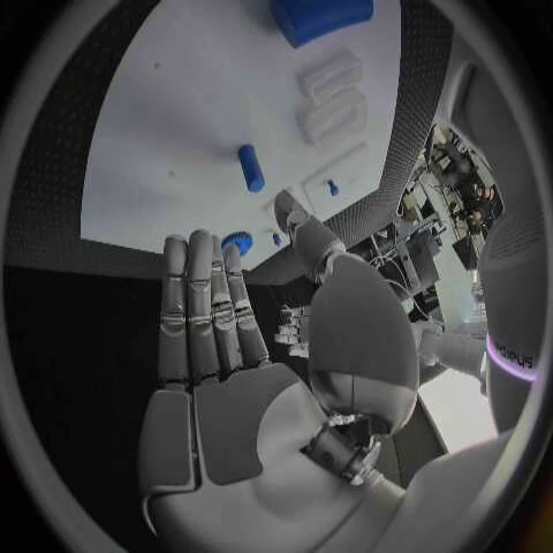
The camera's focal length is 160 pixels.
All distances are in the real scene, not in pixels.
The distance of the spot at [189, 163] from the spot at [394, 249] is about 145.3 cm.
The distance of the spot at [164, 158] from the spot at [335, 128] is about 18.6 cm.
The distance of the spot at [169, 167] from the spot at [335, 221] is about 38.1 cm.
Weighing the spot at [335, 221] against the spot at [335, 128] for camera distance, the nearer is the spot at [335, 128].
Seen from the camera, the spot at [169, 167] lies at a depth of 11.6 cm.
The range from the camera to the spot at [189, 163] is 12.3 cm.
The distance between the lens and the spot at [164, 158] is 10.5 cm.
